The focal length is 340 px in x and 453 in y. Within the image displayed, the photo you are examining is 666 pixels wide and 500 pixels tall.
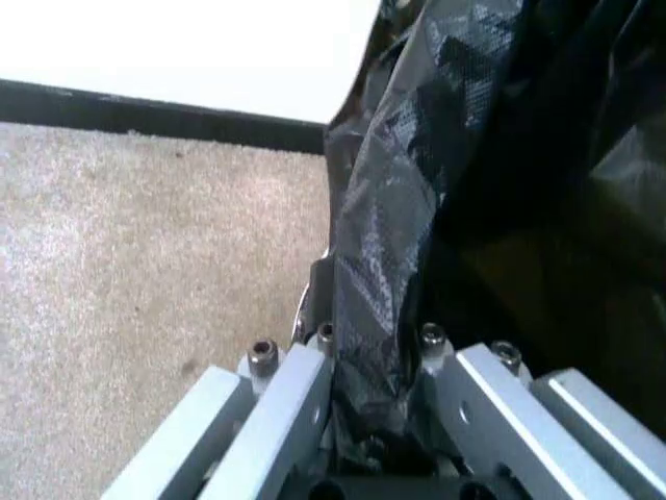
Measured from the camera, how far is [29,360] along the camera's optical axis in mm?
375

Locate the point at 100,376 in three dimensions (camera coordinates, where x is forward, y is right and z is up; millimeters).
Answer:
(386, -269, -109)

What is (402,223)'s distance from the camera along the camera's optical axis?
86 millimetres

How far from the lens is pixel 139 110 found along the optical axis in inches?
20.84

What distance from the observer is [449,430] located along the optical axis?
86mm

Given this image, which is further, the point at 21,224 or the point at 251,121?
the point at 251,121

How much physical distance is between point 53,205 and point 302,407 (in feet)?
1.797

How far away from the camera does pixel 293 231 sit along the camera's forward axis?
55.7 cm

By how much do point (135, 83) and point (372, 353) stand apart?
0.565 meters

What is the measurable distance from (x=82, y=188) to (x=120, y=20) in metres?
0.184

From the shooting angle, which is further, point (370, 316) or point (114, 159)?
point (114, 159)

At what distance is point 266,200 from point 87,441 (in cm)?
33.9

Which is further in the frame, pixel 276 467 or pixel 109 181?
pixel 109 181

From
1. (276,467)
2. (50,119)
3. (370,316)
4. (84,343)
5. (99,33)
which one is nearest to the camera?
(276,467)

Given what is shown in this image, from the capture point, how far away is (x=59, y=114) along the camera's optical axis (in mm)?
506

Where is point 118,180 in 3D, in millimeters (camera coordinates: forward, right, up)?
(507, -325, 80)

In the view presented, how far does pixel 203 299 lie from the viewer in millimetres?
462

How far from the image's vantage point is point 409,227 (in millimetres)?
86

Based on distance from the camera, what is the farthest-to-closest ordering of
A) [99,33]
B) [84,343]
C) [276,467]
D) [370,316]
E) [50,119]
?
[50,119] → [99,33] → [84,343] → [370,316] → [276,467]

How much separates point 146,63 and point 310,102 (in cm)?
25.2

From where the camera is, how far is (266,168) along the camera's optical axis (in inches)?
23.63

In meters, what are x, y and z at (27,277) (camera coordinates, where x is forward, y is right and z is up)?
(0.412, -0.378, -0.024)

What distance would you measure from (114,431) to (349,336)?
1.285 ft
